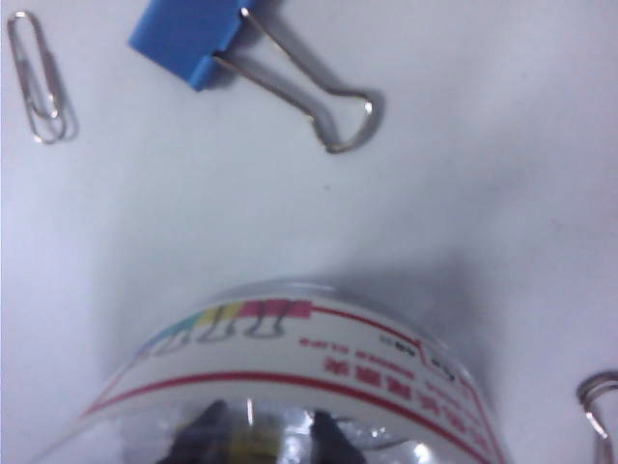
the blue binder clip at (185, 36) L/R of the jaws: left
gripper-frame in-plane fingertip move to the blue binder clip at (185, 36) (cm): 1.6 left, then 6.9 up
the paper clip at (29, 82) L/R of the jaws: left
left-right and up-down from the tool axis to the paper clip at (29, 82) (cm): 5.5 left, then 5.9 up
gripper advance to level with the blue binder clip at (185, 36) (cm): 2.9
